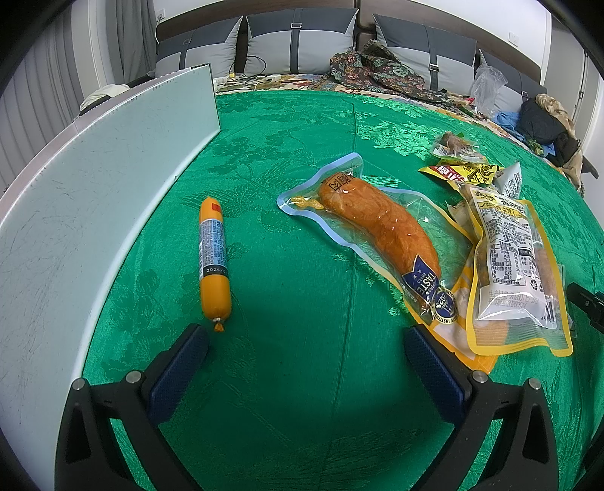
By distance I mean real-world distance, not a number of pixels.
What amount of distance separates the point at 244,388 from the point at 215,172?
7.44 inches

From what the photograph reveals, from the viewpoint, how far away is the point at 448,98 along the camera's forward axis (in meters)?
0.65

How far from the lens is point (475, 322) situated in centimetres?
9.7

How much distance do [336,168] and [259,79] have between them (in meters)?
0.98

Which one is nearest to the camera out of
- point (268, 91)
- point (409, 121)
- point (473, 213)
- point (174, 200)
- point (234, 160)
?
point (473, 213)

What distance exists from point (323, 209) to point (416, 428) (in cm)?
14.4

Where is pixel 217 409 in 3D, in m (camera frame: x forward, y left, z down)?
(0.090, 0.042, 0.072)

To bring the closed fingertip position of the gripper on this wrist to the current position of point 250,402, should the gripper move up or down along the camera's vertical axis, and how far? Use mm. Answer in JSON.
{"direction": "down", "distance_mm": 33}

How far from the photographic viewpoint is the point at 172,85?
14.3 cm

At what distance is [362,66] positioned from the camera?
0.76 meters

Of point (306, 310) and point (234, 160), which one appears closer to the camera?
point (306, 310)

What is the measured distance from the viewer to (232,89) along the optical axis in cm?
70.3

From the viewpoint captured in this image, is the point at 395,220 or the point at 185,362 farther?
the point at 395,220

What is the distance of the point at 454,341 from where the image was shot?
10.1 centimetres

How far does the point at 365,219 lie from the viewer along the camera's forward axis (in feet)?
0.47

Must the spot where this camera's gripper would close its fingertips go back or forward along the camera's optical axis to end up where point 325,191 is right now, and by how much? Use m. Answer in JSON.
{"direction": "forward", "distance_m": 0.025}

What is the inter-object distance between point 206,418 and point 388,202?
0.547 feet

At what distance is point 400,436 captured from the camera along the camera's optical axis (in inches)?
3.17

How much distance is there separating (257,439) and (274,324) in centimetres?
6.1

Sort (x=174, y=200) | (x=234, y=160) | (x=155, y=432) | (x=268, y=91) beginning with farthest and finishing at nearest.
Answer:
(x=268, y=91)
(x=234, y=160)
(x=174, y=200)
(x=155, y=432)

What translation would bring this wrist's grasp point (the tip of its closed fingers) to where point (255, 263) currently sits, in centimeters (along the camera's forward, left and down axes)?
(0.9, 2.9, -3.2)

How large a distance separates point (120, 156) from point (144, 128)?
0.03 meters

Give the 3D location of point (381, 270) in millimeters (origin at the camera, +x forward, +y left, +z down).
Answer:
(128, -44, 6)

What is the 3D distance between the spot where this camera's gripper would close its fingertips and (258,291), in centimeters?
3.1

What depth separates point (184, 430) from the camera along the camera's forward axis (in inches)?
3.17

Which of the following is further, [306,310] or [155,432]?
[306,310]

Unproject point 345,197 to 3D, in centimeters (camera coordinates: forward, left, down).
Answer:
(15.1, -2.7, -4.2)
